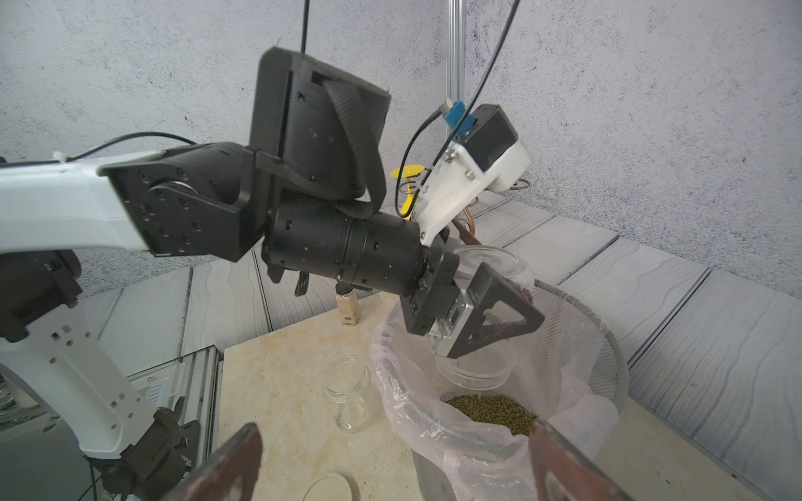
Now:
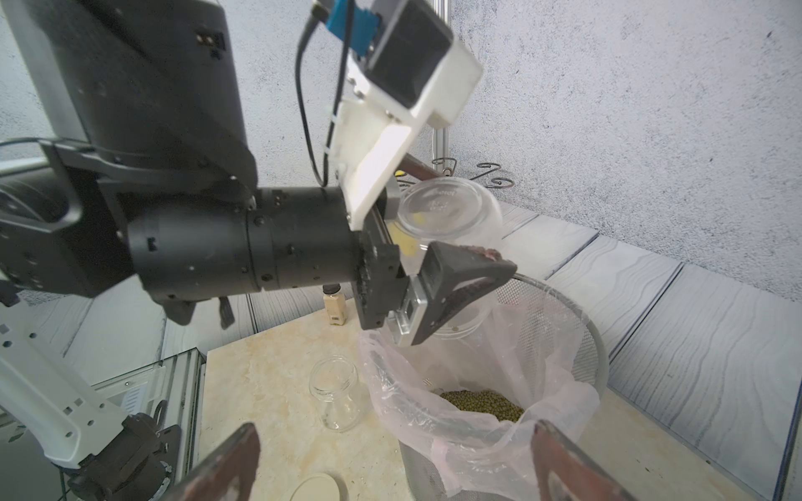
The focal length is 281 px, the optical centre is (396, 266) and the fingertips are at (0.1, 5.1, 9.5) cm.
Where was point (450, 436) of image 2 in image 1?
[462, 448]
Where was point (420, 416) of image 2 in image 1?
[432, 427]
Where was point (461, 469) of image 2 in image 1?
[473, 482]
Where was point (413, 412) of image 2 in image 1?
[425, 423]
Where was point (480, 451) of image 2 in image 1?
[493, 466]
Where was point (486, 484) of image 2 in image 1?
[498, 498]
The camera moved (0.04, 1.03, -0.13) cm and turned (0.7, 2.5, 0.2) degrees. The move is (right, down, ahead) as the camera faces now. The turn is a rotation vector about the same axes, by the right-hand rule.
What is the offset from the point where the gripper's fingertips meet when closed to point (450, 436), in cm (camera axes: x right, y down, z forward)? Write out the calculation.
Same point in image 1: (462, 448)
Lens distortion: small
Corrected for the turn = (462, 448) rotated by (-0.7, -2.5, -0.2) degrees = (450, 451)
Parallax in y = 451 − 436 = 15 px
Pixels from centre = 451 − 266 = 185 px
Depth = (focal length × move down − pixels from centre × move ahead) ÷ parallax = (281 × 1.03 − 185 × (-0.13)) ÷ 15 = (289.43 − (-24.05)) ÷ 15 = 313.48 ÷ 15 = 20.9 cm
Right of the camera ≈ 4.0 cm
Down from the camera ≈ 11.7 cm
From the fingertips = (right, down, depth) − fingertips = (4.0, 11.7, 20.9) − (0.1, 5.1, 9.5) = (3.9, 6.6, 11.4) cm
Between the fingers? no
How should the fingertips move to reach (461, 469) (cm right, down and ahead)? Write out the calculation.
Same point in image 1: (473, 482)
Lens distortion: small
Corrected for the turn = (473, 482) rotated by (-0.7, -2.5, -0.2) degrees = (461, 485)
Parallax in y = 485 − 469 = 16 px
Pixels from centre = 485 − 266 = 219 px
Depth = (focal length × move down − pixels from centre × move ahead) ÷ parallax = (281 × 1.03 − 219 × (-0.13)) ÷ 16 = (289.43 − (-28.47)) ÷ 16 = 317.9 ÷ 16 = 19.9 cm
Right of the camera ≈ 4.6 cm
Down from the camera ≈ 13.4 cm
From the fingertips = (right, down, depth) − fingertips = (4.6, 13.4, 19.9) − (0.1, 5.1, 9.5) = (4.5, 8.3, 10.4) cm
Between the fingers? no
